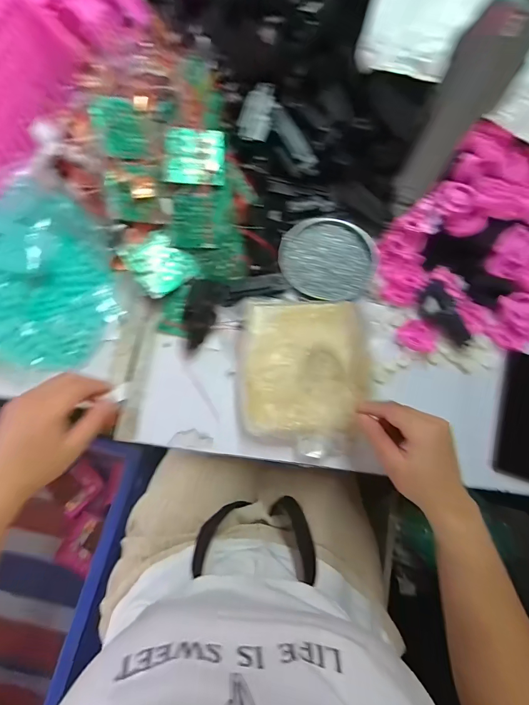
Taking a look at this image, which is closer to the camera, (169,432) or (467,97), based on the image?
(467,97)

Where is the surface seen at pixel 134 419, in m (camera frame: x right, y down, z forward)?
(-0.171, 0.089, 0.479)

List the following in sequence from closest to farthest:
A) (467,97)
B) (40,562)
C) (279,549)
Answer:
(467,97)
(279,549)
(40,562)

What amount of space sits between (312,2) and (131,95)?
0.971 ft

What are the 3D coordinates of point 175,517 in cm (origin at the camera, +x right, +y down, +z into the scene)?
(-12.2, 22.6, 49.8)

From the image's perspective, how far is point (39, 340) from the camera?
466 mm

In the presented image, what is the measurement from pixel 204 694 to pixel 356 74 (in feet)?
2.27

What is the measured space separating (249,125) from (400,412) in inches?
17.50

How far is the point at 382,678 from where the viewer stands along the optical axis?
246 mm

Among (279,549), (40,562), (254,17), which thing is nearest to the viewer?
(279,549)

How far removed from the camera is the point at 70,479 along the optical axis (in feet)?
3.43

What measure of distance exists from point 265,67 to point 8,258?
1.528 feet

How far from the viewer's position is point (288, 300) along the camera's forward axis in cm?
51.1

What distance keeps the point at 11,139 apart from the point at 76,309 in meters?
0.29

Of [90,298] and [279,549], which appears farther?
[90,298]

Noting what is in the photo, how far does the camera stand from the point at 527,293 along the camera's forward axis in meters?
0.50

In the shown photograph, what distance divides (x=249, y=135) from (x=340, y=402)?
1.301 feet

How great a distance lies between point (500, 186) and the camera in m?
0.50

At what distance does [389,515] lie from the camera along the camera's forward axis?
0.90 metres

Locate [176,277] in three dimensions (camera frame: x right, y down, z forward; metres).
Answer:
(-0.124, -0.106, 0.512)

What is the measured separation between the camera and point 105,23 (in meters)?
0.58

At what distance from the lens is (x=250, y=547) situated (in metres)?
0.43

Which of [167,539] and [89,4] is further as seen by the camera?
[89,4]
